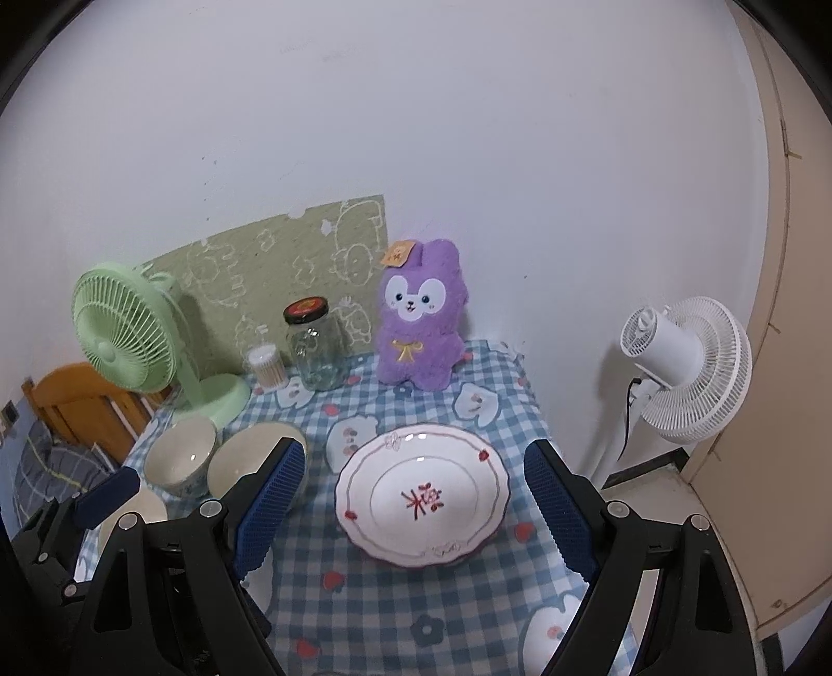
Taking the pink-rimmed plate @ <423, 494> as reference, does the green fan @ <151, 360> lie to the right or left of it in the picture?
left
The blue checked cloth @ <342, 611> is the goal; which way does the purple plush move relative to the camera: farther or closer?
closer
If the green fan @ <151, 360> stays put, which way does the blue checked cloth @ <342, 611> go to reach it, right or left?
left
